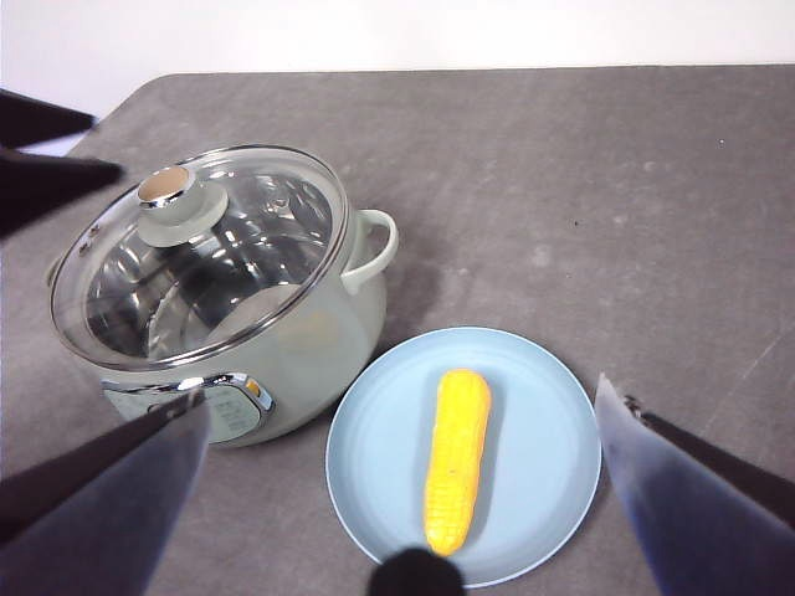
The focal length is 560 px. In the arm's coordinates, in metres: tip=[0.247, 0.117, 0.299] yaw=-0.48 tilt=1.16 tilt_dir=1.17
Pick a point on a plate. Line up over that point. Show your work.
Plate: at (547, 424)
Where the gripper would land: below the image
Gap right in the image ≈ 0.060 m
Gap up in the image ≈ 0.153 m
Image right, in the arm's axes = (cos(yaw), sin(yaw)) = (cos(-0.48), sin(-0.48)) = (0.887, -0.462)
Image up, in the arm's axes = (-sin(yaw), cos(yaw)) = (0.462, 0.887)
Move = gap right * image right + gap up * image up = 0.060 * (0.887, -0.462) + 0.153 * (0.462, 0.887) = (0.124, 0.108) m
Target = tip + move = (0.247, 0.117) + (0.124, 0.108) = (0.371, 0.225) m
Distance to move = sqrt(0.124^2 + 0.108^2) = 0.164 m
Lined up before the move (within 0.02 m)? 0.164 >= 0.02, so no
